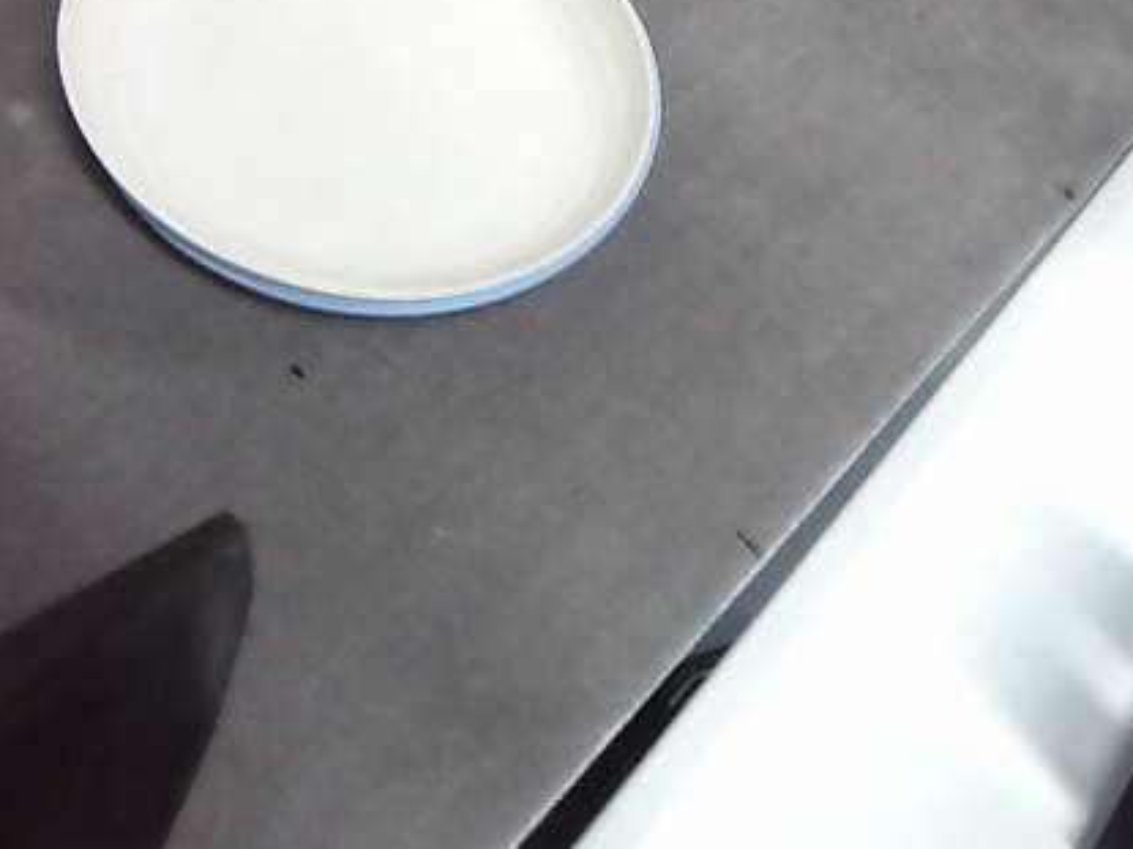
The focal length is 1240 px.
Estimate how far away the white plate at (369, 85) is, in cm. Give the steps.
Actual size: about 20.7 cm
Edges: (61, 76), (656, 76)
Size in the image = 656 - 61 = 595 px
Distance from the camera = focal length * actual size / size in the image = 1240 * 20.7 / 595 = 43.1 cm
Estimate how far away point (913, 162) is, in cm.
51.5
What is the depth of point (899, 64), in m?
0.542
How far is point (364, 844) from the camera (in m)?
0.339
